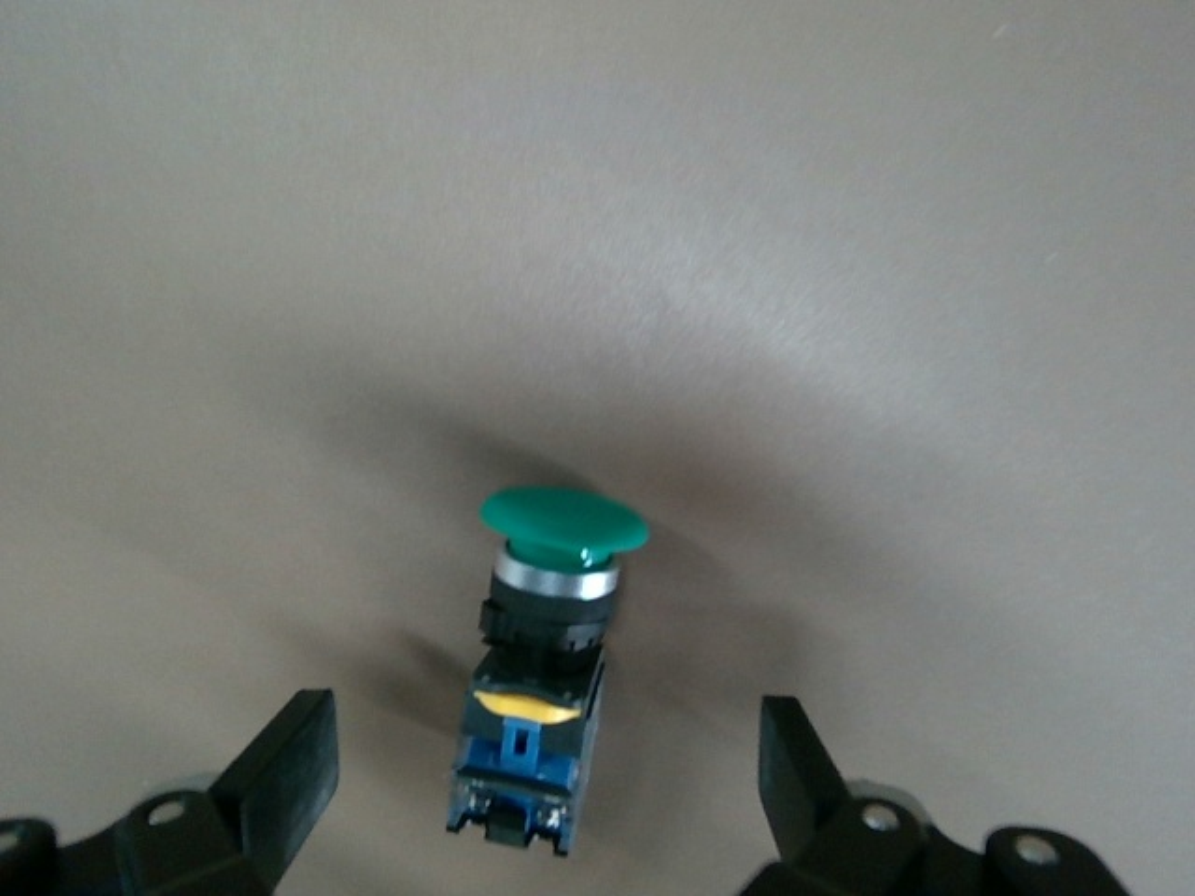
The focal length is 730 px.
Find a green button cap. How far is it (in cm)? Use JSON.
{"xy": [566, 531], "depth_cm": 16.0}
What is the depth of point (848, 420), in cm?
17.8
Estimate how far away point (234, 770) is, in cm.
11.8
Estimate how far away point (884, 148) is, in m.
0.17
